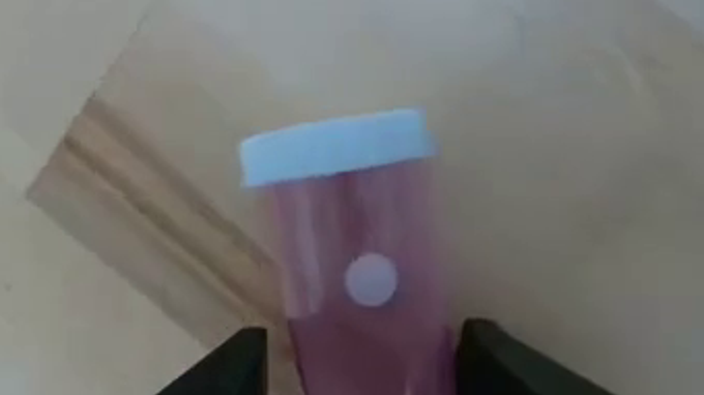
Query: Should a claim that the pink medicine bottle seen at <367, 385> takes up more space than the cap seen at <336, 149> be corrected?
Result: no
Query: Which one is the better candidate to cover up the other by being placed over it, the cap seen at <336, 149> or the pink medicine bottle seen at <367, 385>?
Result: the pink medicine bottle
